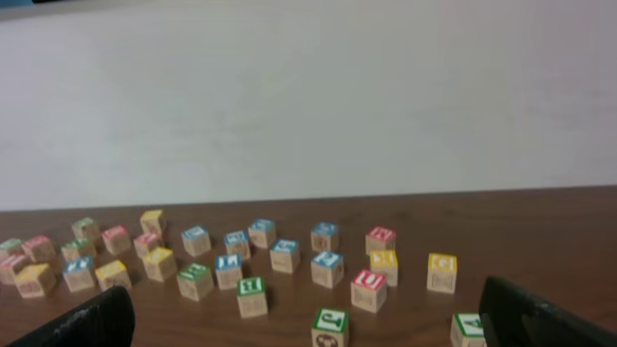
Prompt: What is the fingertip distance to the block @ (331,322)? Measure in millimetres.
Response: 248 millimetres

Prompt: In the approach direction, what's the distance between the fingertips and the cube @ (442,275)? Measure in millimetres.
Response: 236 millimetres

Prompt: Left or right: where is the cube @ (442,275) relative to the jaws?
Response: Right

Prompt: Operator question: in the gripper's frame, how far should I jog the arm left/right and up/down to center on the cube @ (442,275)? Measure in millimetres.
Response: Right by 158 millimetres; down by 175 millimetres

